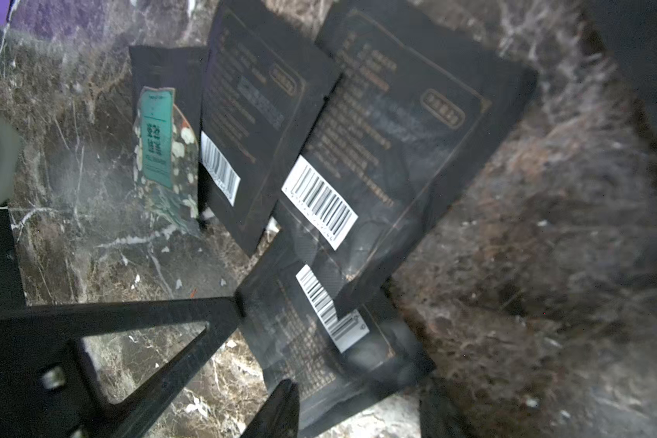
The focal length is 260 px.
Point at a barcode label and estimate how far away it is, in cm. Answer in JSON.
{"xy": [345, 331], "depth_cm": 10.6}
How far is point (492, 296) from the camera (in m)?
0.083
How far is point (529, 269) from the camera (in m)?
0.077
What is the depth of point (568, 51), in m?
0.067
